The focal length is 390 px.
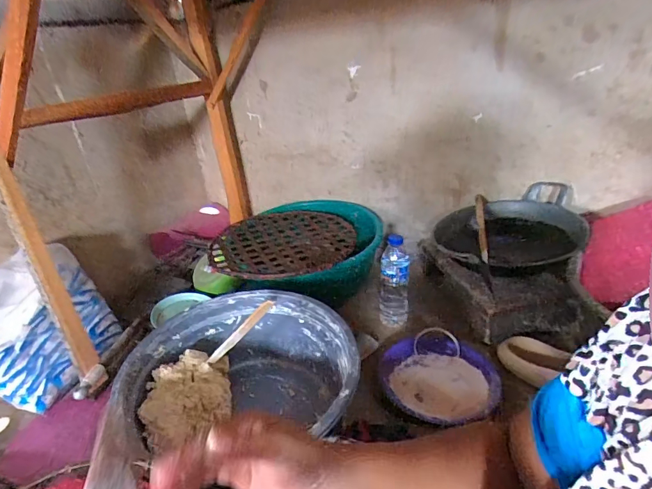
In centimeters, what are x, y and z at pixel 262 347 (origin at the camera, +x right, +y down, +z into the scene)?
(-15.1, 23.8, 90.5)

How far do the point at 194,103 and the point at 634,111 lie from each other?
108.3 centimetres

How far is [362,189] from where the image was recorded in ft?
4.025

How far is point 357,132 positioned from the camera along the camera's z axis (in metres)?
1.159

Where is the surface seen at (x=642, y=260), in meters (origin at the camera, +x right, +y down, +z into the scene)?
(0.657, 0.034, 0.907)

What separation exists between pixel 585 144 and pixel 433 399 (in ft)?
2.213

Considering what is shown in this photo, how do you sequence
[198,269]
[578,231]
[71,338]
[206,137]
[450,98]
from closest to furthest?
[71,338], [578,231], [450,98], [198,269], [206,137]

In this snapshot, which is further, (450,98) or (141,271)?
(141,271)

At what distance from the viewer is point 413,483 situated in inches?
12.47

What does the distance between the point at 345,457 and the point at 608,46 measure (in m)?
0.964

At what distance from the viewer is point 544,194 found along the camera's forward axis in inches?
40.95

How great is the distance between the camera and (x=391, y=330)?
3.182ft

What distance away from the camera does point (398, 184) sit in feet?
3.868

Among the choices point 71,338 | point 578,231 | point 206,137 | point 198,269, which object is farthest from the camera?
point 206,137

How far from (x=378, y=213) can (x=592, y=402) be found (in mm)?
989

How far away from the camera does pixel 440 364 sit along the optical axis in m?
0.860

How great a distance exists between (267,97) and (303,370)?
0.804 meters

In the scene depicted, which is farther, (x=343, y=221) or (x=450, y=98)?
(x=343, y=221)

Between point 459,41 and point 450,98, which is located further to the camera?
point 450,98

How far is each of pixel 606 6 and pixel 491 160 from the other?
1.163 feet

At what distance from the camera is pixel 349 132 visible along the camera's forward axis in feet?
3.825

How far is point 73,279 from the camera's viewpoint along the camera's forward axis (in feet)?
2.864

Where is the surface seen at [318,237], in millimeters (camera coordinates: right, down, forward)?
(-25, -20, 1072)
